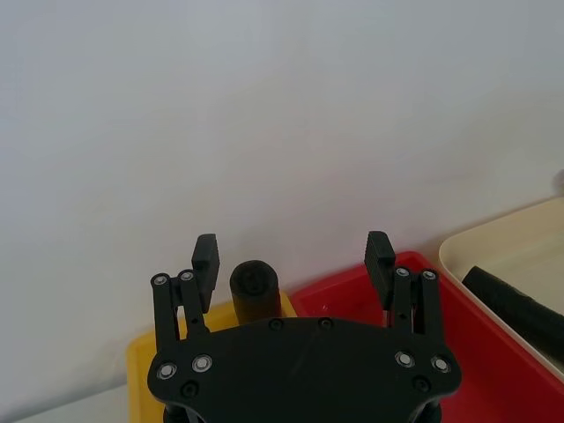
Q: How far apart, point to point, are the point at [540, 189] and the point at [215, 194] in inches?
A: 18.6
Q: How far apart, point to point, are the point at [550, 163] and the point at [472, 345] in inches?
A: 11.2
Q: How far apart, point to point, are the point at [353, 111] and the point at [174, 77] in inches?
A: 6.3
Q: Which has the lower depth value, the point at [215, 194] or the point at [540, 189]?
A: point at [215, 194]
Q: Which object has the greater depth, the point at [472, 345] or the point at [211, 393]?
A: point at [472, 345]
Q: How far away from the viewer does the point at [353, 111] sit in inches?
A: 12.6
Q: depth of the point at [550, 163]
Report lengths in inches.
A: 18.6
